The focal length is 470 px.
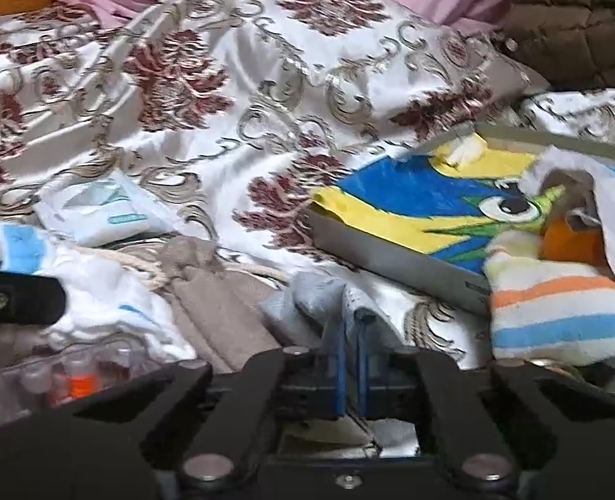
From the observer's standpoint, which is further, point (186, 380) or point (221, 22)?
point (221, 22)

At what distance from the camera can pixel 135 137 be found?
18.89 inches

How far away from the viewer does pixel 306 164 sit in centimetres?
49.1

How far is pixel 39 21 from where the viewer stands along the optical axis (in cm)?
68.6

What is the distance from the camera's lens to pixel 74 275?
186 millimetres

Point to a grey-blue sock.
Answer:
(313, 307)

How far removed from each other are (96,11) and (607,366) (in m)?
0.944

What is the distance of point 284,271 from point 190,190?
5.52 inches

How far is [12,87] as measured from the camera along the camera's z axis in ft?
1.319

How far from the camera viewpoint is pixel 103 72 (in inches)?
20.66

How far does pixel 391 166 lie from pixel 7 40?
0.609 metres

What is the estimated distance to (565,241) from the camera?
24.1 cm

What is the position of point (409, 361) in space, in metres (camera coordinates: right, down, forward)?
(0.022, 0.025, 0.099)

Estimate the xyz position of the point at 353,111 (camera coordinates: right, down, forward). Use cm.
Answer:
(5.7, -17.6, 57.9)

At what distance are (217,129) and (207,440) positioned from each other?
530mm

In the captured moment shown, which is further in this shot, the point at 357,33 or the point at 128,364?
the point at 357,33

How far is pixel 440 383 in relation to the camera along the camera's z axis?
0.276ft

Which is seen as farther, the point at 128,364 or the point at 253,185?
the point at 253,185

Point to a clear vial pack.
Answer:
[56, 373]
